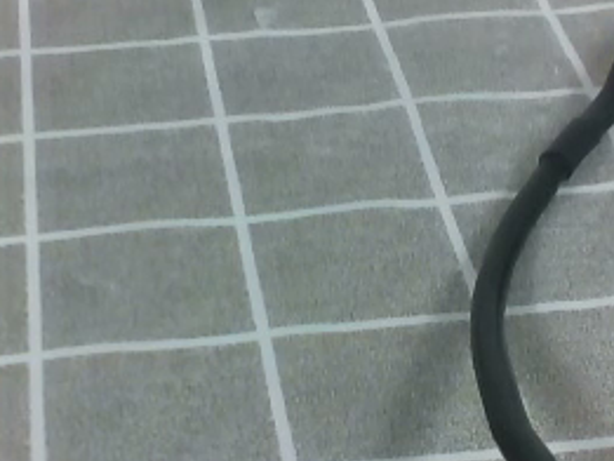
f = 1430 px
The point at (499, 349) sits 28.0 cm from the camera.
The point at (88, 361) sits 29.4 cm from the camera.
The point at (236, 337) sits 29.7 cm from the camera.
